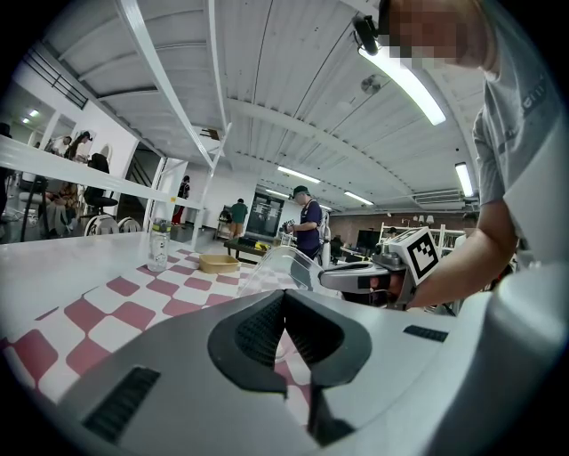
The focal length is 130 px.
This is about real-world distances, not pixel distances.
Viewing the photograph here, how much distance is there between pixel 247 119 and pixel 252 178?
2560mm

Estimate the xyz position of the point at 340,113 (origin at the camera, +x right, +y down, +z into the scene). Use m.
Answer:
(0.876, -1.735, 1.627)

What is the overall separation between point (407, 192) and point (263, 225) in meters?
4.609

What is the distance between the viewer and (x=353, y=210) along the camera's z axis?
4.841 meters

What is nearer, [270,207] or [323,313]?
[323,313]

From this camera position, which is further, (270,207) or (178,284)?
(270,207)

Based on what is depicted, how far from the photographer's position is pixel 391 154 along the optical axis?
6.721 feet

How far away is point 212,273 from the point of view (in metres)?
0.473

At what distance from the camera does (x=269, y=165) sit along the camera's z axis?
401.5cm

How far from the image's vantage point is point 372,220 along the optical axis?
171.88 inches

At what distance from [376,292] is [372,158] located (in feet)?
10.635

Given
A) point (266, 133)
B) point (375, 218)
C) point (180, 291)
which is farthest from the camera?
point (375, 218)

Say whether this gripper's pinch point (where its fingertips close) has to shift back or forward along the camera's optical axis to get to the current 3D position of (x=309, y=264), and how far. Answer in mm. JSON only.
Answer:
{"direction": "forward", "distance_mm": 98}

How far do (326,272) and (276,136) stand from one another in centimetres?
318.1

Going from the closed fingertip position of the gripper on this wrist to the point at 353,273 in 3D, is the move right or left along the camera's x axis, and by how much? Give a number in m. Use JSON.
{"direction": "right", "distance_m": 0.094}

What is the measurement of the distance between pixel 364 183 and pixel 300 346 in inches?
173.27

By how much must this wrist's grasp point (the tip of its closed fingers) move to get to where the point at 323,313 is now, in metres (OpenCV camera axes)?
(0.014, -0.005, -0.045)

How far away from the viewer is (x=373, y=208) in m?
4.470

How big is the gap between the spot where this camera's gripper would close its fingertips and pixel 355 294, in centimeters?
15.7

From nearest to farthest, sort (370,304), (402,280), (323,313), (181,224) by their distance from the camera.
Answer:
(323,313)
(402,280)
(370,304)
(181,224)

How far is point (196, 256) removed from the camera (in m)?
0.596

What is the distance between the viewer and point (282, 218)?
187.57 inches

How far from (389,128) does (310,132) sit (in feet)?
4.350

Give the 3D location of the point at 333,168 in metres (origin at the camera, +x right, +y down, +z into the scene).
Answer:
(1.337, -1.539, 3.343)

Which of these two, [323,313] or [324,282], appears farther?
[324,282]

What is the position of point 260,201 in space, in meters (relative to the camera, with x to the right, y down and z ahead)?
(-0.855, -0.855, 4.670)

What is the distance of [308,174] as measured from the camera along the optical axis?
13.433 feet
